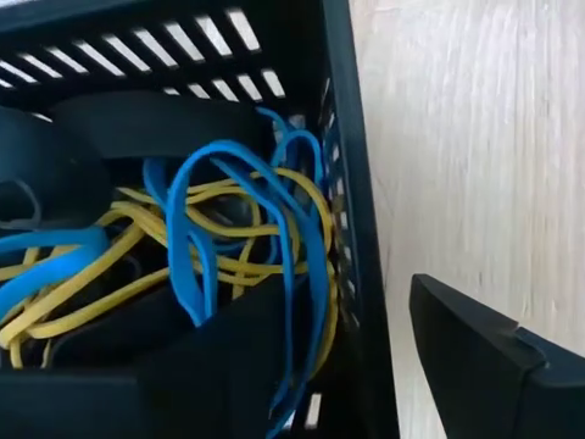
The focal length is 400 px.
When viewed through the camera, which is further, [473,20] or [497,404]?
[473,20]

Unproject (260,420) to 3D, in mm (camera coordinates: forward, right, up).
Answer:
(79, -6, -40)

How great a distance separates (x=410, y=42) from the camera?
11.7 cm

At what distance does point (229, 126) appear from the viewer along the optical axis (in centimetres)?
10.7

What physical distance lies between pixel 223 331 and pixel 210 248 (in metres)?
0.040

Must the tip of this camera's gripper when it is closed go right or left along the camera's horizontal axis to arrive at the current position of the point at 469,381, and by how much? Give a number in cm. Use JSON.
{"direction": "right", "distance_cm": 1.8}

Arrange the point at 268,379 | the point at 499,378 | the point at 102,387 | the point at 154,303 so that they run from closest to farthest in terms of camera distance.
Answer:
the point at 102,387 → the point at 499,378 → the point at 268,379 → the point at 154,303

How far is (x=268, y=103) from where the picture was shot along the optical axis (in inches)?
4.71

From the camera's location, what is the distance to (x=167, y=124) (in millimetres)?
103

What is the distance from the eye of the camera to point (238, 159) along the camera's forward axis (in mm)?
107

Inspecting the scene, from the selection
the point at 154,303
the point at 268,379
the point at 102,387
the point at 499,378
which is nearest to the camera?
the point at 102,387

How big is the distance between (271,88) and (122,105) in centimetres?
3.9

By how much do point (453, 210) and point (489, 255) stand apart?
0.017 metres

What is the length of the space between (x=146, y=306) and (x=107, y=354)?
0.046 ft

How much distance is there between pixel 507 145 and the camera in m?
0.112

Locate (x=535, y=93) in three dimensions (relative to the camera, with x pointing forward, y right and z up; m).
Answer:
(0.110, 0.070, 0.036)

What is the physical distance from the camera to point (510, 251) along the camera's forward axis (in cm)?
11.3

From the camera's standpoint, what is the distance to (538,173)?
111 millimetres

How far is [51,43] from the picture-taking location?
0.279 ft

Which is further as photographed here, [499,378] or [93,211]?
[93,211]

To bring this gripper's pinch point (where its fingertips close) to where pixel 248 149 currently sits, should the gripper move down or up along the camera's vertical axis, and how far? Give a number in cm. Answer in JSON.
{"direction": "up", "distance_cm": 3.9}

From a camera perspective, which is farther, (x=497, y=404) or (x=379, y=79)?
(x=379, y=79)

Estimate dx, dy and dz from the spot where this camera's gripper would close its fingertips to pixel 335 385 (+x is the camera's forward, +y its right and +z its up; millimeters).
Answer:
(9, -2, -30)

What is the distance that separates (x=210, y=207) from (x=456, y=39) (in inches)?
3.49

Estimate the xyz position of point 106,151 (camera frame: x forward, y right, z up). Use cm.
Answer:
(10.2, -4.7, 1.7)

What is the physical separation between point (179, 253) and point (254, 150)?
3.4 cm

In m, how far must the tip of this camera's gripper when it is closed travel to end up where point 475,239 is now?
0.042
